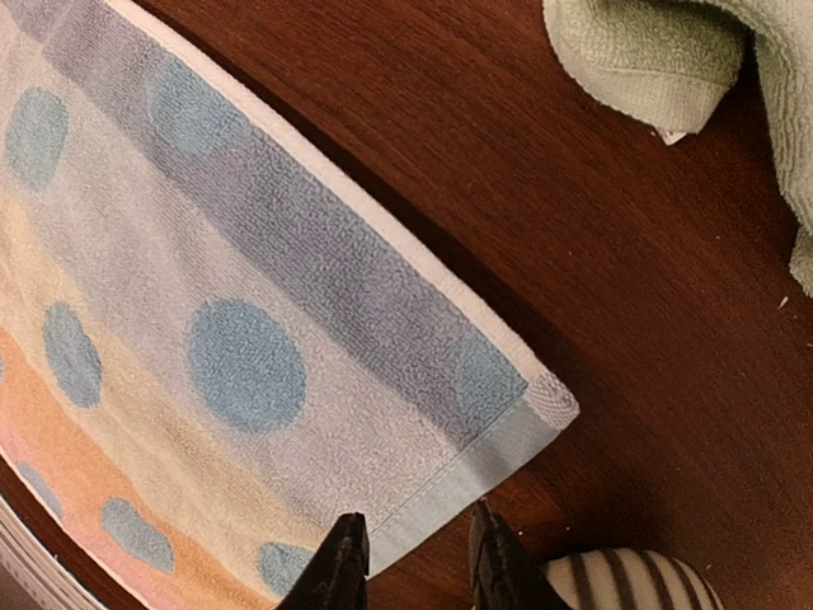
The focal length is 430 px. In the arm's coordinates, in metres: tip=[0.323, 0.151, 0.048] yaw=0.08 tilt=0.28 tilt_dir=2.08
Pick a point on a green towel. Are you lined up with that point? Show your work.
Green towel: at (649, 56)
Spot straight below the gripper: (433, 460)
Error right in the picture ≈ 0.053 m
Error up in the picture ≈ 0.109 m
Picture right, in the arm's axes = (cos(yaw), sin(yaw)) = (cos(0.08), sin(0.08)) = (0.997, 0.080)
Picture up, in the arm's axes = (-sin(yaw), cos(yaw)) = (-0.080, 0.997)
Move = error right · picture right + error up · picture up = 0.053 · (0.997, 0.080) + 0.109 · (-0.080, 0.997) = (0.044, 0.113) m
Target = tip + move = (0.323, 0.151) + (0.044, 0.113) = (0.367, 0.264) m
Length of the move = √(0.044² + 0.113²) = 0.121 m
Lined up (within 0.02 m)? 0.121 ≥ 0.02, so no
